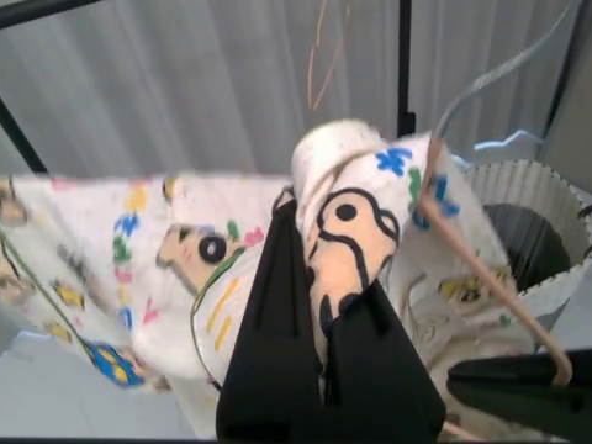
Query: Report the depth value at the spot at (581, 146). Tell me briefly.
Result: Maybe 5.4 feet.
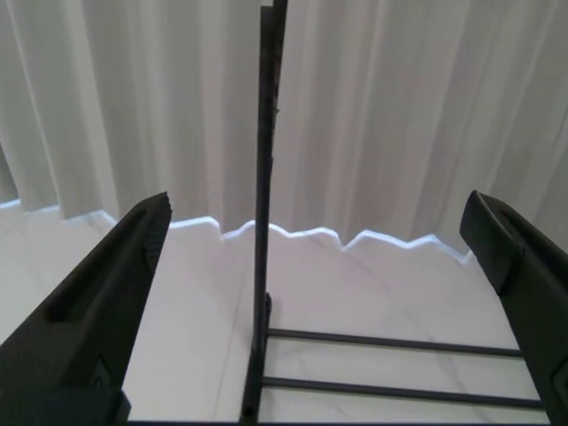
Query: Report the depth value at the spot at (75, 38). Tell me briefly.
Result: Maybe 3.6 feet.
